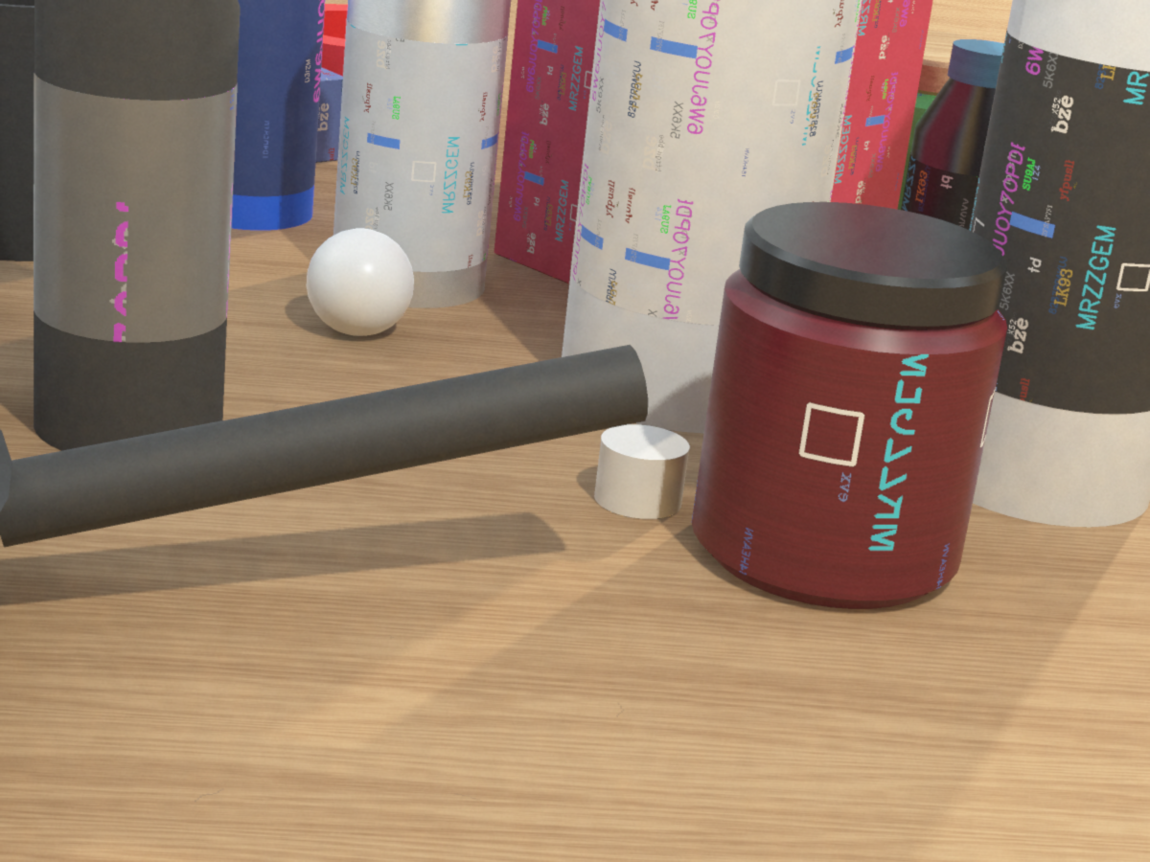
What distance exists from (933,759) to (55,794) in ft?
0.708

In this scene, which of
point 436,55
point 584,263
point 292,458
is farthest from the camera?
point 436,55

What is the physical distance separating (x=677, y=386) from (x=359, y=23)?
0.192 m

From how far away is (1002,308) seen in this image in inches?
25.30

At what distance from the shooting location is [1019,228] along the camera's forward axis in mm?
632

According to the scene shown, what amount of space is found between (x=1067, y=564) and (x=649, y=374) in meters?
0.156

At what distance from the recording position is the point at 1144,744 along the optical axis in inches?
20.81

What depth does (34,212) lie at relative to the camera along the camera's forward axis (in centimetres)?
61.3

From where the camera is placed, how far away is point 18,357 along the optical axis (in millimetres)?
696

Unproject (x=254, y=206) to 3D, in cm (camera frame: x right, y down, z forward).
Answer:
(-13.6, -9.6, 85.5)

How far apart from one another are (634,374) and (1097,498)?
195 mm

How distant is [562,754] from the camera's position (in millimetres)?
494

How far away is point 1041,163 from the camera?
0.622 meters

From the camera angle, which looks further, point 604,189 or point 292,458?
point 604,189

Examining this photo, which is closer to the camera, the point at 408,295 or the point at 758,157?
the point at 758,157

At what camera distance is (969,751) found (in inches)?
20.30

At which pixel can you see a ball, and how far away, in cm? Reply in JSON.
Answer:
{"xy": [359, 282], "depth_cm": 72.8}

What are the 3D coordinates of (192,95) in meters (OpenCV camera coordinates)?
(-0.112, -0.098, 0.589)
